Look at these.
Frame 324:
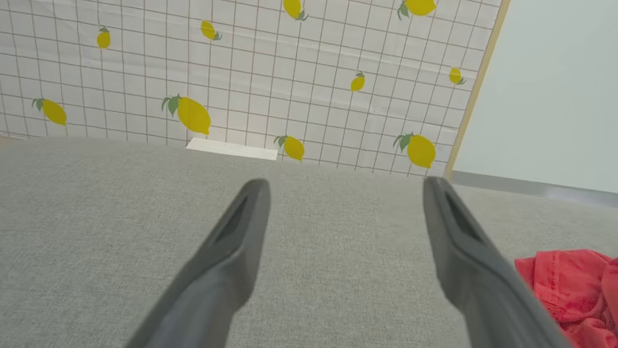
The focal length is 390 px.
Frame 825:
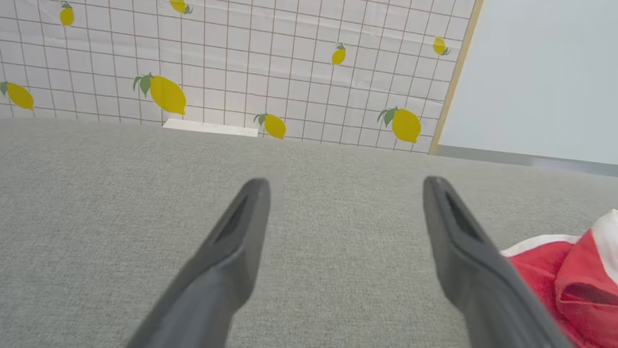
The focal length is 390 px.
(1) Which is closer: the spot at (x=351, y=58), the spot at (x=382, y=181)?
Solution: spot at (x=382, y=181)
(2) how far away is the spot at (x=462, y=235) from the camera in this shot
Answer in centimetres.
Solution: 8.3
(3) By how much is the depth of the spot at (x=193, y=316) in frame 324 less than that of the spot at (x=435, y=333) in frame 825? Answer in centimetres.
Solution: 17.2
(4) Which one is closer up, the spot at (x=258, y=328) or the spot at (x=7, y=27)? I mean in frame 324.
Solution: spot at (x=258, y=328)
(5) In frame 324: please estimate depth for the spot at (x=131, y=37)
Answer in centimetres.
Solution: 88.4
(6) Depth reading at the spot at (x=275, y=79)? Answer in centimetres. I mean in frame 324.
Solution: 92.8
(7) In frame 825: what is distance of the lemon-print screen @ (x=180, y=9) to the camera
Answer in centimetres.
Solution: 83.0
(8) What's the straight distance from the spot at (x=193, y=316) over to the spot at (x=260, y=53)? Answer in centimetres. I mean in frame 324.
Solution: 88.9
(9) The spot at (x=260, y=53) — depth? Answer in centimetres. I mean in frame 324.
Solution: 89.9
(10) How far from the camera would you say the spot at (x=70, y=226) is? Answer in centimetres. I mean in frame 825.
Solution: 28.5
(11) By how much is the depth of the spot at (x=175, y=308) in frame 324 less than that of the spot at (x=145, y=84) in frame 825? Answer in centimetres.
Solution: 84.2
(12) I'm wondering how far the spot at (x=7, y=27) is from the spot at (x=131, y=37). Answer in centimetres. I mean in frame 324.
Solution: 27.8
